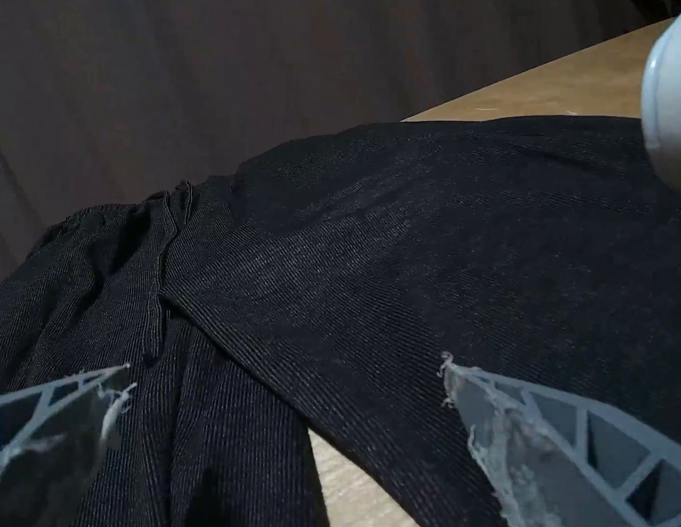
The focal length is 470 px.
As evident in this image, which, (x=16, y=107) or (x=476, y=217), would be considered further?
(x=16, y=107)

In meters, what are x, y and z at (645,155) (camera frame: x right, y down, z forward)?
(0.148, -0.051, 0.221)

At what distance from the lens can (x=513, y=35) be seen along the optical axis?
1085mm

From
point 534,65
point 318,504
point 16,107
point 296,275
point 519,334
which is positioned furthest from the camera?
point 534,65

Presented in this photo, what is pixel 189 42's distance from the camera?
98.2 centimetres

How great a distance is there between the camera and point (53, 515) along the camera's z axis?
7.5cm

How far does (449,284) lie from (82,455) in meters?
0.14

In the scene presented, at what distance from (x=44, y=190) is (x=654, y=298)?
116.1 centimetres

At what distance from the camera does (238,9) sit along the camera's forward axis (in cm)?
97.6

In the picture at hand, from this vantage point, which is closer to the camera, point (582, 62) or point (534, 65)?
point (582, 62)

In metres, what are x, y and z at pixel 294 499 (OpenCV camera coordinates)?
(-0.012, 0.064, 0.126)

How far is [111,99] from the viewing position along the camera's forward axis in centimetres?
97.9

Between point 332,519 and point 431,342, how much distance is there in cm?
6.7

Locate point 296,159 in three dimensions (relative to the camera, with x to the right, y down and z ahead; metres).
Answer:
(-0.036, -0.089, 0.401)

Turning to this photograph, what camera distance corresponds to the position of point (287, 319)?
0.627 feet

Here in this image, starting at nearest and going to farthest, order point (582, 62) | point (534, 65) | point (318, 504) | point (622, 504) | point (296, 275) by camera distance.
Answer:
point (622, 504)
point (318, 504)
point (296, 275)
point (582, 62)
point (534, 65)

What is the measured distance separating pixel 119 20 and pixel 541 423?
1.14 metres

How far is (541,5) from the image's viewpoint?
42.11 inches

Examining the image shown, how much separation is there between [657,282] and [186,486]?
16.5cm

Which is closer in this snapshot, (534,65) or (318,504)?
(318,504)

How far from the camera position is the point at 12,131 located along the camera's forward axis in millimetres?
929

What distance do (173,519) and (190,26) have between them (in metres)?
1.07

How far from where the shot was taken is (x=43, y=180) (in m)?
0.98
